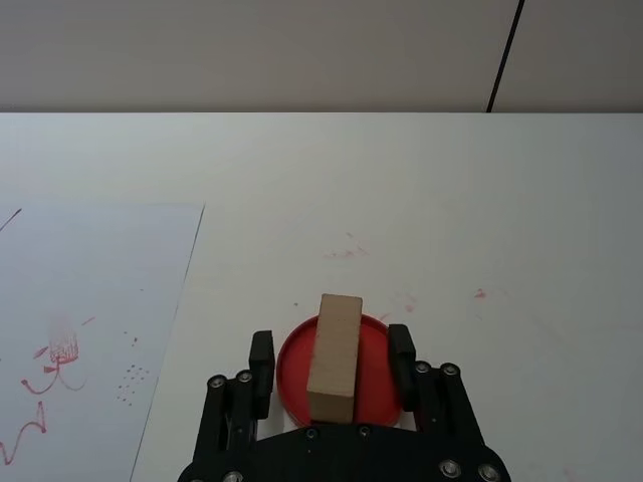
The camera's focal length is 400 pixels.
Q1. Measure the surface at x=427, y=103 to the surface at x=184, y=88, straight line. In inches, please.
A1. Just about 8.9 in.

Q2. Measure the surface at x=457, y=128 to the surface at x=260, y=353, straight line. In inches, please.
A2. Just about 11.2 in.

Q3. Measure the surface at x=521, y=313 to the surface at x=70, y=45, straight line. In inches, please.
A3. Just about 16.0 in.

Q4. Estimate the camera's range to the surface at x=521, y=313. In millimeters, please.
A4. 229 mm or so.

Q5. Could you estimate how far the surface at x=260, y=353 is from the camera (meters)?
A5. I'd say 0.160 m.

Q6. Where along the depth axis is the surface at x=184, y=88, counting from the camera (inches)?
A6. Depth: 14.3 in.

